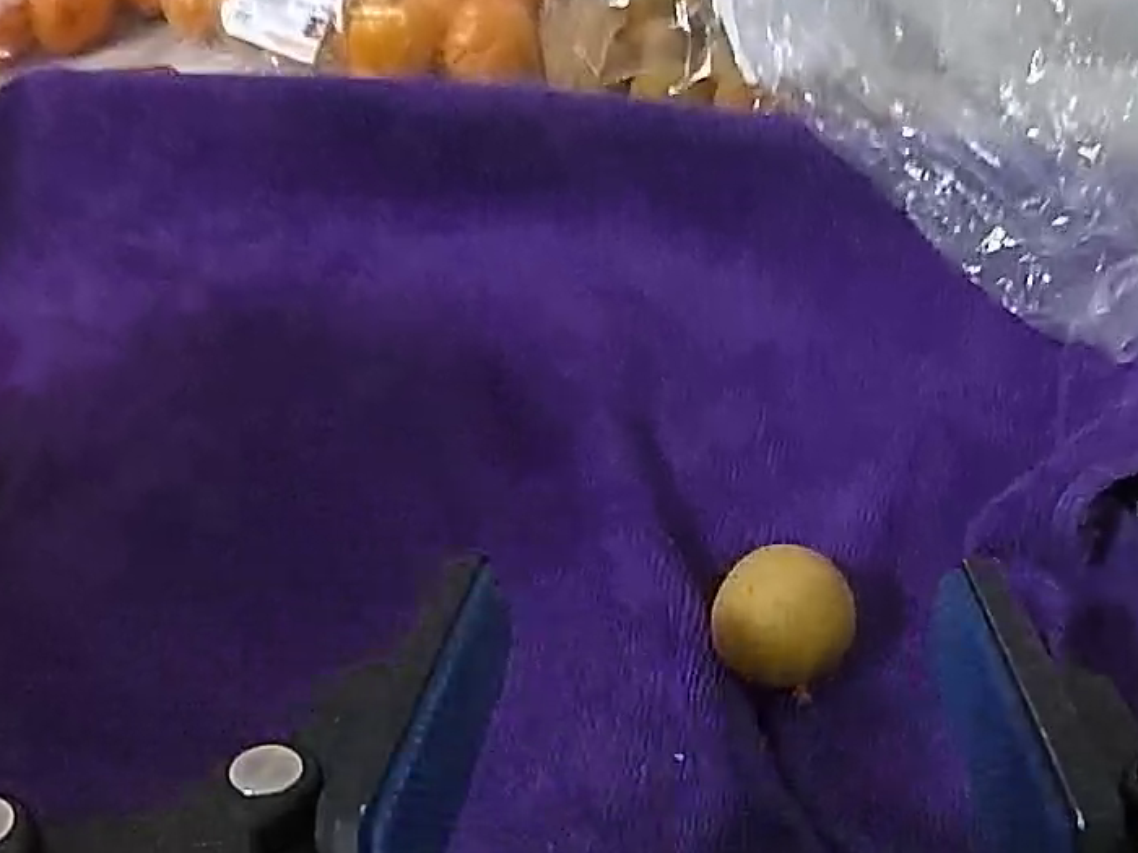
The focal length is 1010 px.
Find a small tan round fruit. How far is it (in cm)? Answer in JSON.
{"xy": [786, 608], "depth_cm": 15.8}
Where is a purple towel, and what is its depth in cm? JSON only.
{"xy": [280, 343], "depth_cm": 22.4}
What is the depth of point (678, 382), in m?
0.22
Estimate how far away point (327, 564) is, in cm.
18.0
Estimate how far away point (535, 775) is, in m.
0.15
